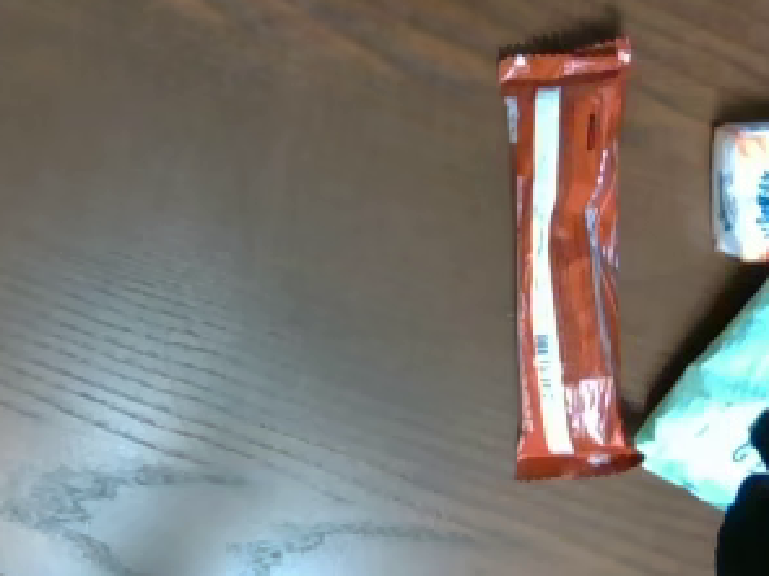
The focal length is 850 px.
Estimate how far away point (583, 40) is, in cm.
35.3
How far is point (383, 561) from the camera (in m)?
0.37
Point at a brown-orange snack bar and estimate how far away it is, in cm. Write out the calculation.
Location: (565, 89)
Edges: (564, 54), (575, 477)
Size in pixels = sqrt((575 - 564)^2 + (477 - 54)^2) = 423 px
True size: about 17.9 cm
Depth = focal length * true size / size in pixels = 850 * 17.9 / 423 = 36.0 cm
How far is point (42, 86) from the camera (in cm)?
34.9
